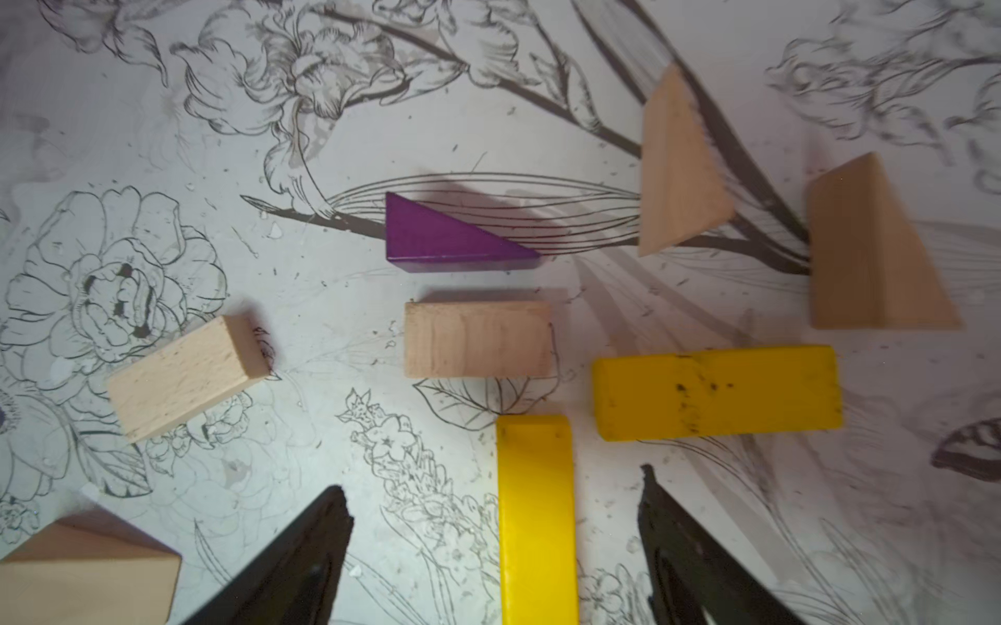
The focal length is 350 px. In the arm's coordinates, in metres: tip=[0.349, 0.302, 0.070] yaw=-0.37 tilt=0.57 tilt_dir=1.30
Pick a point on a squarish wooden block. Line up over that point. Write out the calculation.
Squarish wooden block: at (476, 337)
Where the gripper would land: (501, 455)
Offset right in the picture ≈ -0.011 m
Offset up in the picture ≈ 0.044 m
Picture right, in the arm's axes = (cos(yaw), sin(yaw)) = (cos(-0.37), sin(-0.37)) = (0.932, -0.362)
Picture up, in the arm's axes = (-sin(yaw), cos(yaw)) = (0.362, 0.932)
Move = offset right × picture right + offset up × picture up = -0.011 × (0.932, -0.362) + 0.044 × (0.362, 0.932) = (0.006, 0.045) m
New position = tip + move = (0.349, 0.302) + (0.006, 0.045) = (0.355, 0.347) m
Distance to move = √(0.006² + 0.045²) = 0.045 m
Lined up to begin with (within 0.02 m)? 0.045 ≥ 0.02, so no
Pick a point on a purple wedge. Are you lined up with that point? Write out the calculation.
Purple wedge: at (438, 238)
Where the gripper would land: (501, 455)
Offset right in the picture ≈ -0.024 m
Offset up in the picture ≈ 0.078 m
Picture right, in the arm's axes = (cos(yaw), sin(yaw)) = (cos(-0.37), sin(-0.37)) = (0.932, -0.362)
Picture up, in the arm's axes = (-sin(yaw), cos(yaw)) = (0.362, 0.932)
Move = offset right × picture right + offset up × picture up = -0.024 × (0.932, -0.362) + 0.078 × (0.362, 0.932) = (0.006, 0.081) m
New position = tip + move = (0.349, 0.302) + (0.006, 0.081) = (0.355, 0.383) m
Distance to move = √(0.006² + 0.081²) = 0.081 m
Lined up (within 0.02 m)? 0.081 ≥ 0.02, so no
